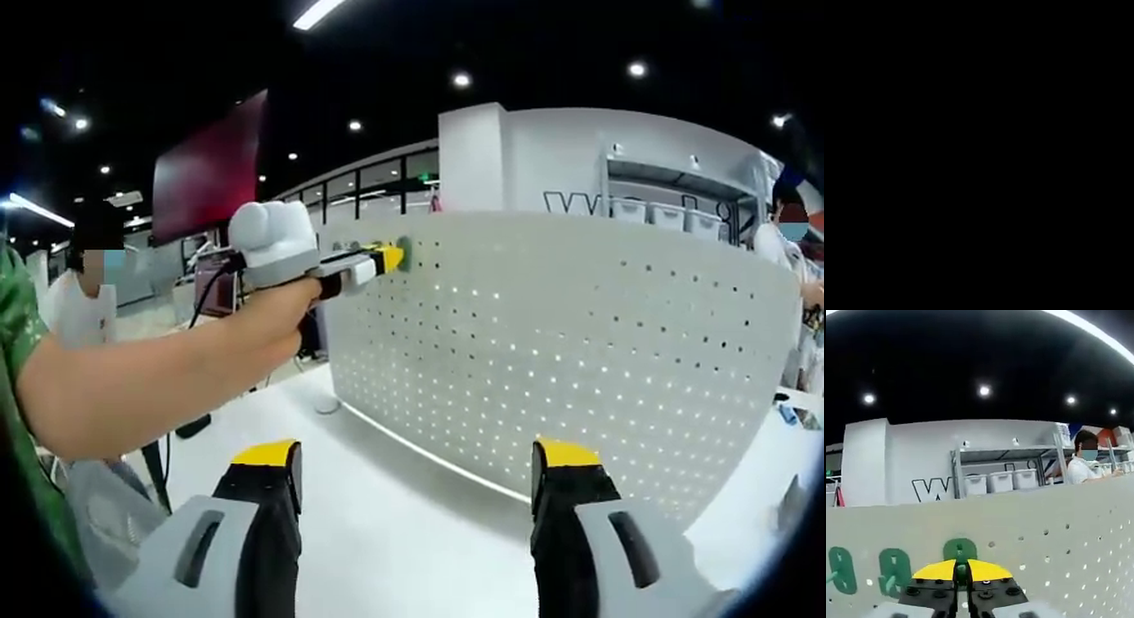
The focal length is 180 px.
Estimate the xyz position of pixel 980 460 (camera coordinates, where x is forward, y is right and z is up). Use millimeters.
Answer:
(2591, 13, 49)

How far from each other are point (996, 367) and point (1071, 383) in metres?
1.491

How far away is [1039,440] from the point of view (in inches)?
121.29

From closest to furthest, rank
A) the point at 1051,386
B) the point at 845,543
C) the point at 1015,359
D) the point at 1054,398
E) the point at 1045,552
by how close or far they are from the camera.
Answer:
the point at 845,543 < the point at 1045,552 < the point at 1015,359 < the point at 1051,386 < the point at 1054,398

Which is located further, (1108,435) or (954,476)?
(1108,435)

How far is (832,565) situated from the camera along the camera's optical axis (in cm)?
9.4

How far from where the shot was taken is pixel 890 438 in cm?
254.6

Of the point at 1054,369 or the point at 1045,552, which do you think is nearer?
the point at 1045,552

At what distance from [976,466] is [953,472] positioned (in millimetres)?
363

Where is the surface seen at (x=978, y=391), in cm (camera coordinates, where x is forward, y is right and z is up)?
(272.6, -0.4, 117.3)

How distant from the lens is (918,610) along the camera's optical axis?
4.6 centimetres

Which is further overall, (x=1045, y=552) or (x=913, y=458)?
(x=913, y=458)

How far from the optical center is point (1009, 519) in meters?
0.139

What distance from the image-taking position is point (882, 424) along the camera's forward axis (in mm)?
2325

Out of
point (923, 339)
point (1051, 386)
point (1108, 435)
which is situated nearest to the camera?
point (923, 339)

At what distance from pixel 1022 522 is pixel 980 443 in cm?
278.7

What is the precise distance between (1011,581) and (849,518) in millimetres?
127

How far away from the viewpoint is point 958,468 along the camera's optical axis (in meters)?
1.998

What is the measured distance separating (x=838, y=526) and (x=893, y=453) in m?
2.709

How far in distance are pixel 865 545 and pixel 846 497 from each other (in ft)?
8.235

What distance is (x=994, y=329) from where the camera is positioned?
173.9 centimetres

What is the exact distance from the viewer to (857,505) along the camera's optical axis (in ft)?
6.298

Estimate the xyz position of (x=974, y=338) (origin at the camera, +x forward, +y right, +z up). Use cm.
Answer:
(183.6, -2.0, 157.9)
